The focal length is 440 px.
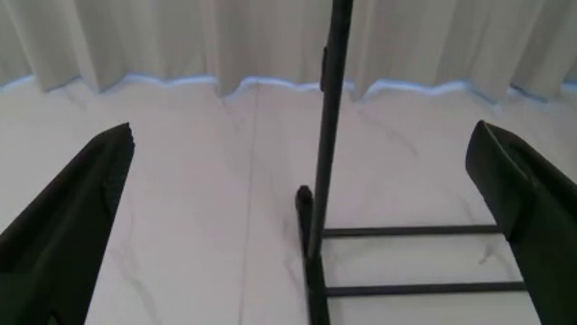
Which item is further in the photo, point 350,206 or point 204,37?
point 204,37

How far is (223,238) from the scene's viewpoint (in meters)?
0.98

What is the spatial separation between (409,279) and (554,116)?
79.1 centimetres

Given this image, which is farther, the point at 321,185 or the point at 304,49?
the point at 304,49

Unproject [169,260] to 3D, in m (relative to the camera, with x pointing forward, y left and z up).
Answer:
(0.935, 0.256, -0.210)

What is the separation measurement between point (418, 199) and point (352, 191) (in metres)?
0.16

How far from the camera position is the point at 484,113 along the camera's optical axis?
1.31m

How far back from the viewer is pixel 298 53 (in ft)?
4.32

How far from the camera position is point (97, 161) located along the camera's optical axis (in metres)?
0.18

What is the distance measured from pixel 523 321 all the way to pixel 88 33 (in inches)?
50.01

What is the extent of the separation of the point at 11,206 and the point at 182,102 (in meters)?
0.54

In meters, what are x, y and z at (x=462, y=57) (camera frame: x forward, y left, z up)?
(1.352, -0.529, 0.320)

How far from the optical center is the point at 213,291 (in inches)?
35.13

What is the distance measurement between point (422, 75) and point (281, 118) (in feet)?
1.54

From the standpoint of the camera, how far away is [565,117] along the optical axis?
53.30 inches

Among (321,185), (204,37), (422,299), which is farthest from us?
(204,37)

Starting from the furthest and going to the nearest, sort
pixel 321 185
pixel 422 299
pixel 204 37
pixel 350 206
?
pixel 204 37 → pixel 350 206 → pixel 422 299 → pixel 321 185

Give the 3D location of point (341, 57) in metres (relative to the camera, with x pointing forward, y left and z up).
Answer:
(0.563, -0.068, 0.134)

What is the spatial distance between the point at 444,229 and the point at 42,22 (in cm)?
119.2

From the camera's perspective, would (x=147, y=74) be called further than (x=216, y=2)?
Yes

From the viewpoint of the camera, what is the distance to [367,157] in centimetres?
119.2

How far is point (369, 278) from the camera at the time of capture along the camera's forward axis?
937mm

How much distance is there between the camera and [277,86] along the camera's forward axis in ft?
4.58
